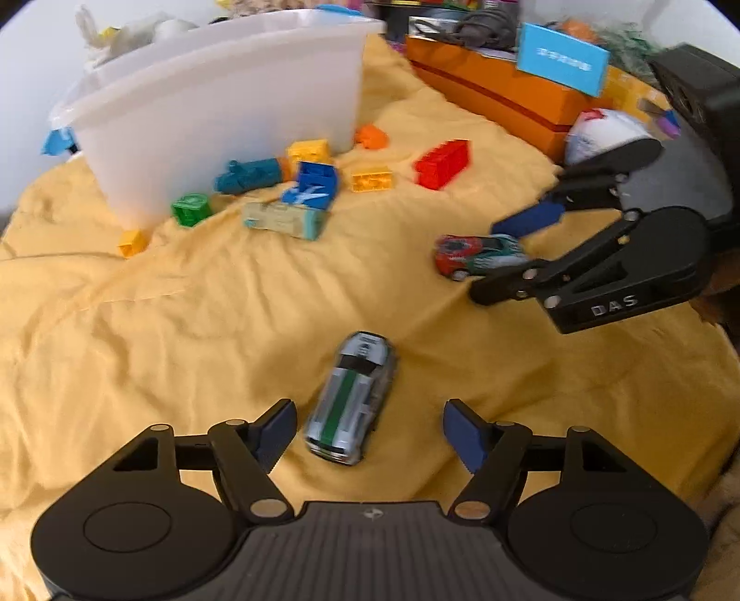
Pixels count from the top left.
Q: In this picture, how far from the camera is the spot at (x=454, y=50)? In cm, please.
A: 34.5
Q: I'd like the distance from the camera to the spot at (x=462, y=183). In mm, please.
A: 269
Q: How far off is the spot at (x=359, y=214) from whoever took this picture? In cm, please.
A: 24.4
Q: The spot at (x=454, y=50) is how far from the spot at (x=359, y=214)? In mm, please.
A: 337
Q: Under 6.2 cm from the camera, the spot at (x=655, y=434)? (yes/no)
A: no
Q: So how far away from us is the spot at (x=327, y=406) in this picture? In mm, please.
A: 144
